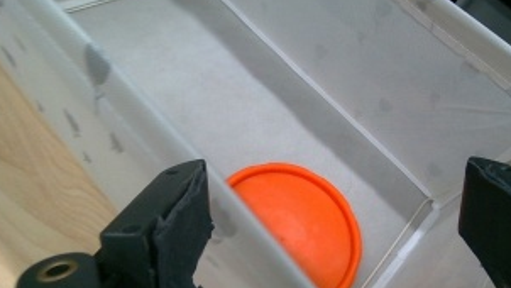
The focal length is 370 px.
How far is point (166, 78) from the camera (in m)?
0.41
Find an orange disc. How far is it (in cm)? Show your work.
Position in the image: (296, 204)
Edges: (263, 164), (356, 272)
Size in pixels = sqrt((356 - 263)^2 + (272 - 164)^2) = 143 px
Physical size ≈ 13.4 cm
Depth = focal length * physical size / size in pixels = 370 * 13.4 / 143 = 34.7 cm
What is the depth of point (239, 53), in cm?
46.5
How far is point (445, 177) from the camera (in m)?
0.41
